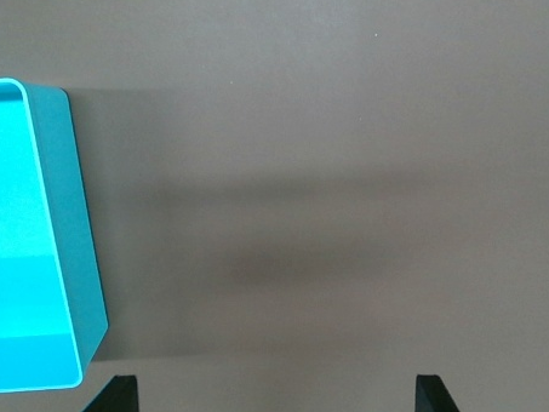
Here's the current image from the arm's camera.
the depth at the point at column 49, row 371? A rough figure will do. About 54 cm
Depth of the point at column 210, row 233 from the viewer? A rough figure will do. About 58 cm
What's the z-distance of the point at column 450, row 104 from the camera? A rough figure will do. About 52 cm
